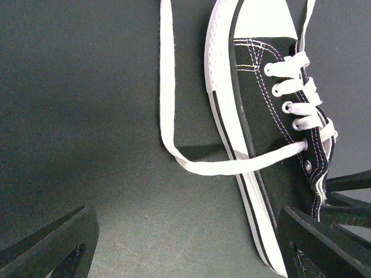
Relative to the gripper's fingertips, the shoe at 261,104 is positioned 2 inches right, 1 inch up and 4 inches forward.
